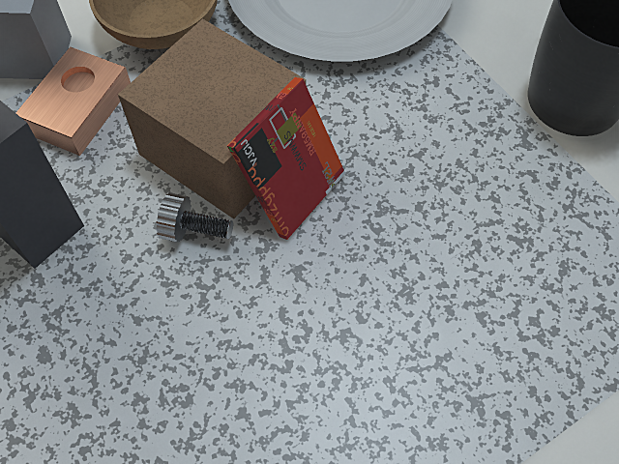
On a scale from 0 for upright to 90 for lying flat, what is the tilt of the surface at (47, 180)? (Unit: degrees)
0
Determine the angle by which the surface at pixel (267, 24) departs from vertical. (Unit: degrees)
79
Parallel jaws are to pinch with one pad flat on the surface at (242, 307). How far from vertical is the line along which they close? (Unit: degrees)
0
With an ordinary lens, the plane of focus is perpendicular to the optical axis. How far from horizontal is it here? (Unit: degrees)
29
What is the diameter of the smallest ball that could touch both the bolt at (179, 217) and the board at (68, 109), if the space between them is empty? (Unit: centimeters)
7.9
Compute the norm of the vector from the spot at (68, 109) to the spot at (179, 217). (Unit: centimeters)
11.5
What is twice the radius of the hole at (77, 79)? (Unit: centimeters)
2.2
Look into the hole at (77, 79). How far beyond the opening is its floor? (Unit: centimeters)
0.6
